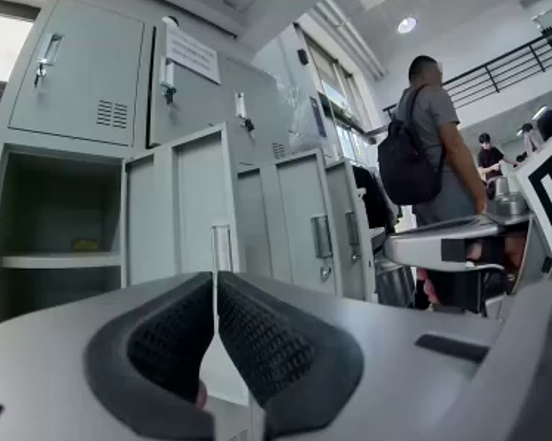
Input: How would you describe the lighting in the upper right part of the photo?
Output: The area is brightly lit, with a round ceiling light glowing overhead.
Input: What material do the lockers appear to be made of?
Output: Painted metal
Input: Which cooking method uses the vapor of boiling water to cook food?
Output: Steaming
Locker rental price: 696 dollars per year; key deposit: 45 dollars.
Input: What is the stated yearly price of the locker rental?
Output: The locker rental price is 696 dollars per year.
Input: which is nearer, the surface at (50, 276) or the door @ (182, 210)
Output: The door @ (182, 210).
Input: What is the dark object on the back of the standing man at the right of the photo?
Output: It is a backpack.
